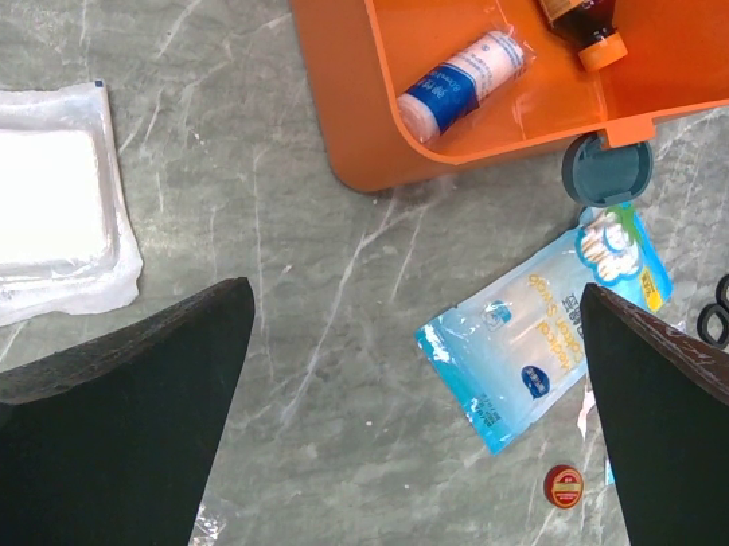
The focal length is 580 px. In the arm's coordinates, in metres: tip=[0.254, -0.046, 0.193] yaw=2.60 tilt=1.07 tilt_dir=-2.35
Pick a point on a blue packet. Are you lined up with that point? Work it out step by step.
Blue packet: pixel (501, 343)
Going straight down, the gripper lands at: (289, 298)
Offset right in the picture ≈ 0.127 m
Offset up in the picture ≈ -0.024 m
Picture right, in the arm's axes = (cos(yaw), sin(yaw)) = (cos(2.60), sin(2.60)) = (-0.857, 0.516)
Picture up, in the arm's axes = (-sin(yaw), cos(yaw)) = (-0.516, -0.857)
Move = offset right · picture right + offset up · picture up = 0.127 · (-0.857, 0.516) + (-0.024) · (-0.516, -0.857) = (-0.096, 0.086) m
New position = tip + move = (0.254, -0.046) + (-0.096, 0.086) = (0.158, 0.040) m
Distance to move = √((-0.096)² + 0.086²) = 0.129 m
Lined up (within 0.02 m)? 0.129 ≥ 0.02, so no
